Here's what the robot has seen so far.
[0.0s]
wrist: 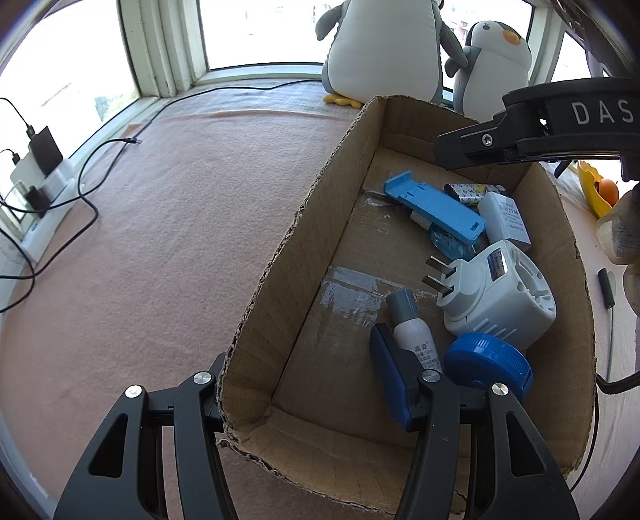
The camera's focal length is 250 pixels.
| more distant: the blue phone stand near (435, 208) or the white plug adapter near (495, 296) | blue phone stand |
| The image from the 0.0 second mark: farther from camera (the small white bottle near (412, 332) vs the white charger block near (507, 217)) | white charger block |
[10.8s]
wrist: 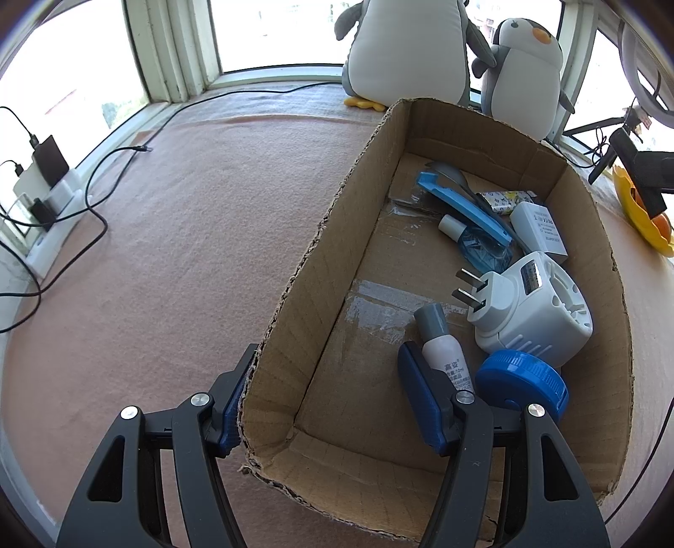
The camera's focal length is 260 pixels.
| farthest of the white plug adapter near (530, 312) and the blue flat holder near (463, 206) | blue flat holder |
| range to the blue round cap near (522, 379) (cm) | 7.4 |
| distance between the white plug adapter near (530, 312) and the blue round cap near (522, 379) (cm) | 3.0 |
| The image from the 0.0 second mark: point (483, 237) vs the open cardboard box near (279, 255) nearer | open cardboard box near (279, 255) |
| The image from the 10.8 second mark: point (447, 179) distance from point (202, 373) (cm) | 21.4 |
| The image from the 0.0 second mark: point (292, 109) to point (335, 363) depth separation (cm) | 16.5 |
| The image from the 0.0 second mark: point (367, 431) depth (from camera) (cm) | 10.1 |
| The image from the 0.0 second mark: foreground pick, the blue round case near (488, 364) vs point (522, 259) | blue round case near (488, 364) |
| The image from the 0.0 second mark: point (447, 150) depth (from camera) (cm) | 9.8 |
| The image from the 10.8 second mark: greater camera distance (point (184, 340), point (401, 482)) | point (184, 340) |
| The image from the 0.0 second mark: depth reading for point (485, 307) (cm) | 9.4 |
